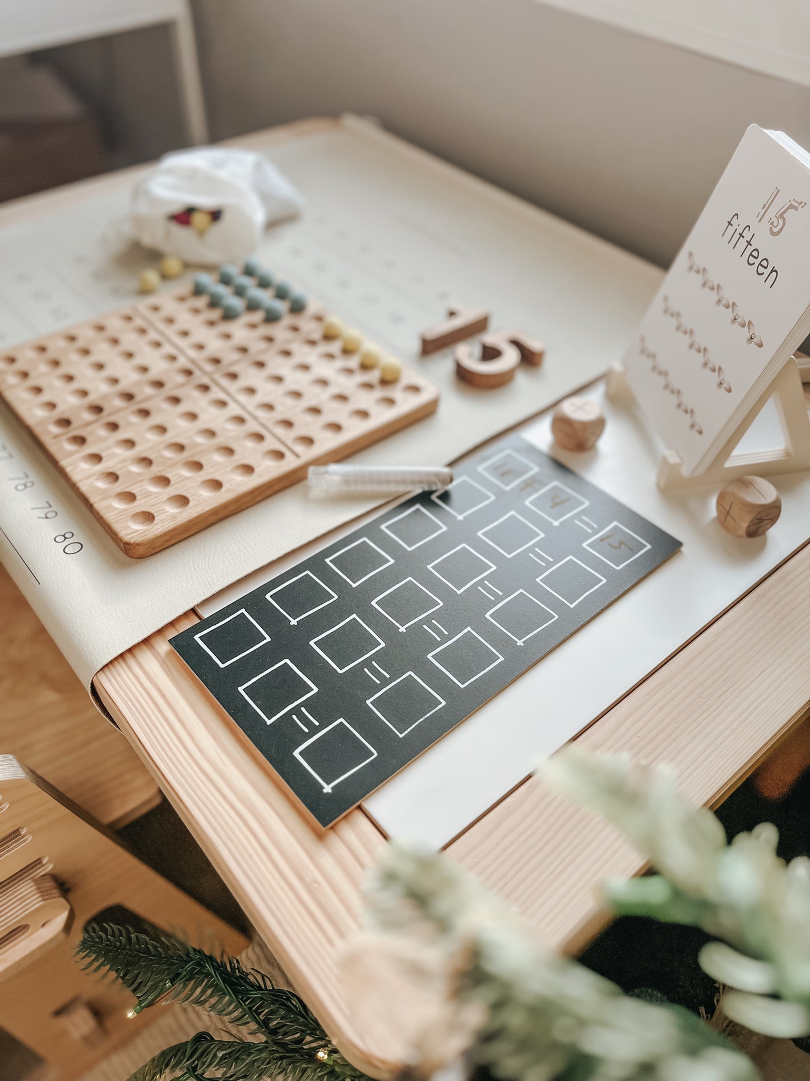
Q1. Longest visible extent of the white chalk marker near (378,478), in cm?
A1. 11.5 centimeters

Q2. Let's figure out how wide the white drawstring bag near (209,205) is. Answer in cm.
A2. 11.5 centimeters

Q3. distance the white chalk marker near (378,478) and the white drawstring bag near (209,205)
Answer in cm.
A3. 39.6 centimeters

